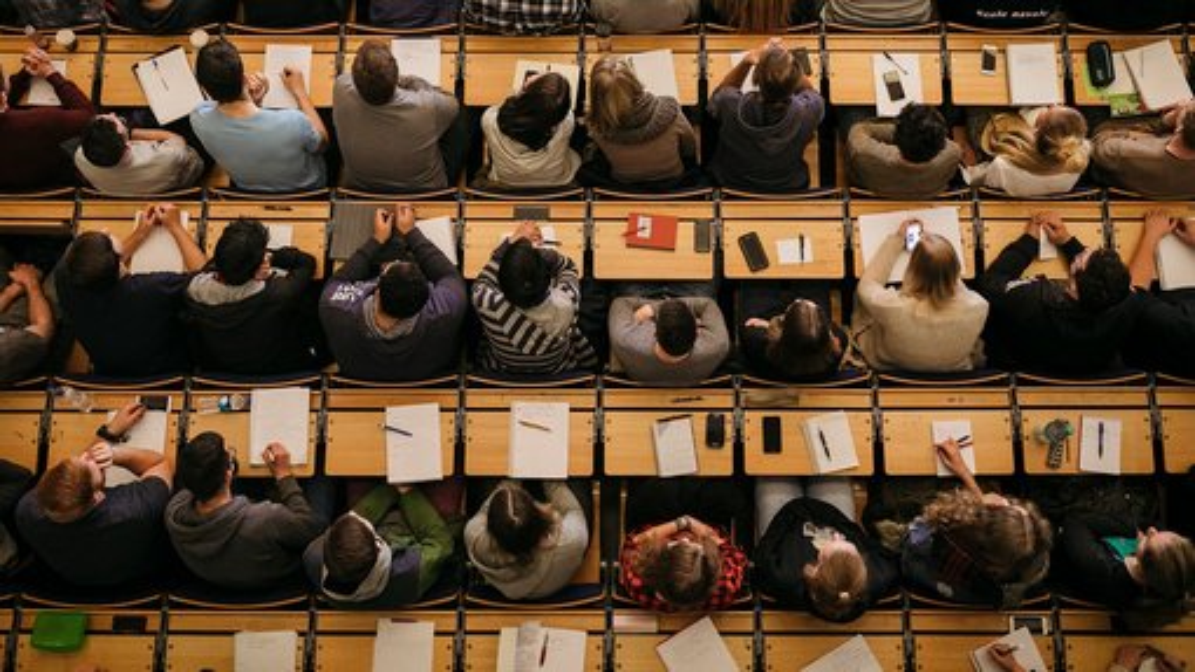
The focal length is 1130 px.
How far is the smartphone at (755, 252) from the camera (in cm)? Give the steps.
Edges: (745, 232), (760, 271)
Actual span across the view: about 22.6 cm
Span in the image = sqrt((760 - 745)^2 + (271 - 232)^2) = 42 px
Distance = focal length * actual span / span in the image = 1130 * 22.6 / 42 = 608.0 cm
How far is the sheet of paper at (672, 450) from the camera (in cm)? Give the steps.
Edges: (671, 416), (678, 476)
Actual span across the view: about 31.2 cm
Span in the image = sqrt((678 - 671)^2 + (476 - 416)^2) = 60 px
Distance = focal length * actual span / span in the image = 1130 * 31.2 / 60 = 587.6 cm
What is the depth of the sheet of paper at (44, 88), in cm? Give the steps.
Edges: (53, 60), (53, 106)
Actual span across the view: about 27.0 cm
Span in the image = 106 - 60 = 46 px
Distance = focal length * actual span / span in the image = 1130 * 27.0 / 46 = 663.3 cm
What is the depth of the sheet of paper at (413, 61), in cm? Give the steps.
Edges: (392, 54), (441, 54)
Actual span across the view: about 28.7 cm
Span in the image = 441 - 392 = 49 px
Distance = focal length * actual span / span in the image = 1130 * 28.7 / 49 = 661.9 cm
